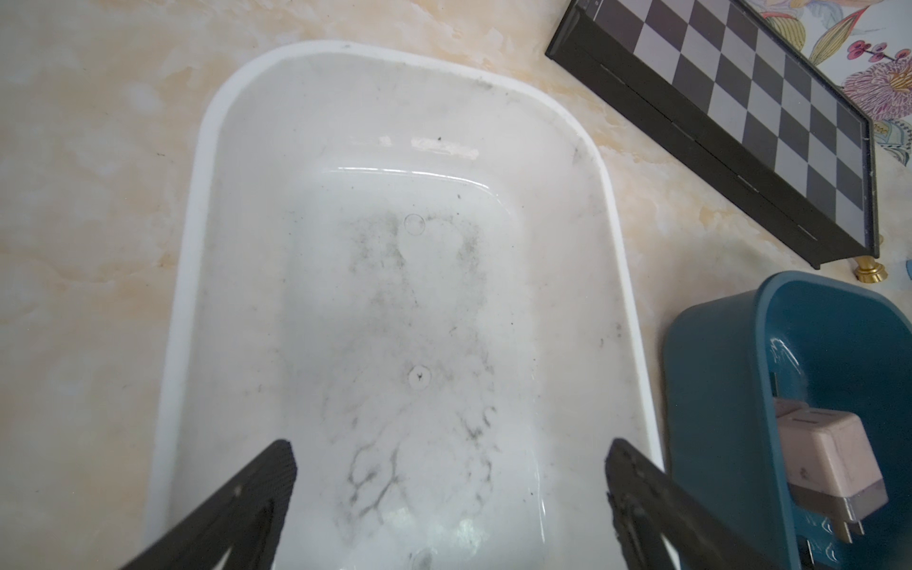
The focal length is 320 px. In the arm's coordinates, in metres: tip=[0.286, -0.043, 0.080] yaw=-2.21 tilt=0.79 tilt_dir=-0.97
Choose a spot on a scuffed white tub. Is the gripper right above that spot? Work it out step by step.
Scuffed white tub: at (403, 319)
Going straight down, the gripper lands at: (408, 424)
Gap right in the image ≈ -0.004 m
Gap up in the image ≈ 0.049 m
Image right, in the arm's axes = (cos(yaw), sin(yaw)) = (cos(-2.21), sin(-2.21)) = (-0.597, -0.803)
Image up, in the arm's axes = (-sin(yaw), cos(yaw)) = (0.803, -0.597)
Move = gap right * image right + gap up * image up = -0.004 * (-0.597, -0.803) + 0.049 * (0.803, -0.597) = (0.042, -0.026) m
New position = tip + move = (0.286, -0.043) + (0.042, -0.026) = (0.328, -0.069) m
Length of the move = sqrt(0.042^2 + (-0.026)^2) = 0.049 m
Lined up (within 0.02 m)? 0.049 >= 0.02, so no
